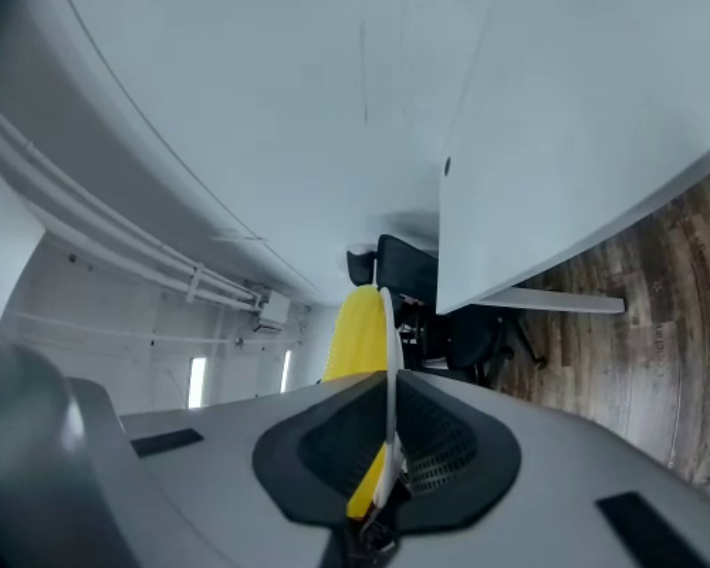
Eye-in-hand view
Judging from the image, how far is the spot at 399,165 from the spot at 570,114? Use cm. A rough figure will do. Answer: 83 cm
Judging from the image, how far is the spot at 280,361 from the spot at 284,270? Use cm. A rough figure will do. Answer: 258 cm
Judging from the image, how far is the spot at 578,250 from the spot at 281,220? Use cm. A rough figure will do. Answer: 174 cm
Would you say the spot at 344,196 lies more than 62 cm from where the camera is? Write 1 for yes and 0 for no. Answer: 1
How far is the spot at 399,165 from where the picture was taken? Use cm. A rough figure will do. Answer: 86 cm
How far is the spot at 281,220 from me, looking through this camera? Use cm. A rough figure will do. Answer: 162 cm
How far does the camera sit from the spot at 280,361? Use cm. A rough figure will do. Answer: 466 cm
Who is nearer to the camera, the spot at 284,270 or the spot at 578,250? Answer: the spot at 578,250
